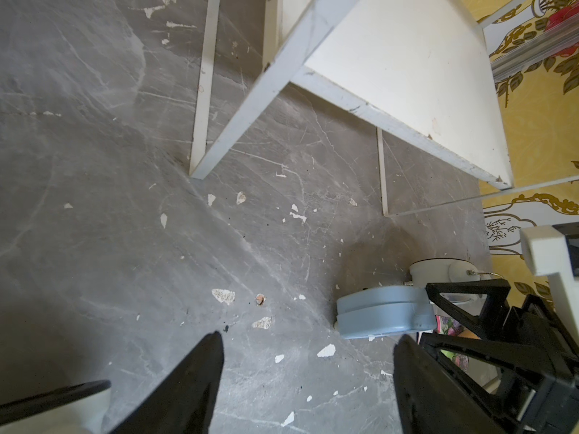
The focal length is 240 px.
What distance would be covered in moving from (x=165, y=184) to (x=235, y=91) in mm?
126

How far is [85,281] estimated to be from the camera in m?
0.18

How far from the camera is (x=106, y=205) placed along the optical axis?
0.633ft

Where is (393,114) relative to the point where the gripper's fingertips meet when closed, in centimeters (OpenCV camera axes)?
(5.4, -10.4, 3.9)

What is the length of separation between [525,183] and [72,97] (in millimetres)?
882

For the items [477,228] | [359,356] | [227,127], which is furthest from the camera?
[477,228]

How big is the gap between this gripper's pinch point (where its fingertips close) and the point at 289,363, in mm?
181

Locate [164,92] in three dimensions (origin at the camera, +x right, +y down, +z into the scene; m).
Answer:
(-0.115, -0.108, 0.228)

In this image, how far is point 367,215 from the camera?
1.166 feet

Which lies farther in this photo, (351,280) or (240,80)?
(351,280)

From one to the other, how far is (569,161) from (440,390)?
2.620 ft

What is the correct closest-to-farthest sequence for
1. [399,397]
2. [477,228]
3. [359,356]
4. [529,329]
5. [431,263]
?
[399,397] → [529,329] → [359,356] → [431,263] → [477,228]

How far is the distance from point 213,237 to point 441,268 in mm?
297

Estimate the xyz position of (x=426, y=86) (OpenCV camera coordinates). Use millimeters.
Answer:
(99, -88, 166)

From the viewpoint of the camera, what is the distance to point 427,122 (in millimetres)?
158

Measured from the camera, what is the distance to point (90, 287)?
0.18 metres

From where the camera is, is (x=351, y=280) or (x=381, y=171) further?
(x=381, y=171)

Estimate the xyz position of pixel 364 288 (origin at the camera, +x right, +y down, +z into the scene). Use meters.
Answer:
(0.102, 0.090, 0.326)

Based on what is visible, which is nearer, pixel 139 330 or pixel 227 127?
pixel 227 127

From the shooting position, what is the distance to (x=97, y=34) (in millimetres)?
207

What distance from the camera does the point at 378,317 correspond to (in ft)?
0.75

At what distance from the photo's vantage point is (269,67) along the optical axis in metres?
0.10

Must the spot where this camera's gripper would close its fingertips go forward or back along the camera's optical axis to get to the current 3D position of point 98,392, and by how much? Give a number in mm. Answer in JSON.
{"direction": "forward", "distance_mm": 38}

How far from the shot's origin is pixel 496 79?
0.66m

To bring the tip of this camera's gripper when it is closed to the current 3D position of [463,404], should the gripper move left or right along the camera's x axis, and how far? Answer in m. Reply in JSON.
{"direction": "right", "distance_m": 0.039}

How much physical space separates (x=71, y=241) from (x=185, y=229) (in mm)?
74

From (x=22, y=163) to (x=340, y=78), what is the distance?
21.4 centimetres
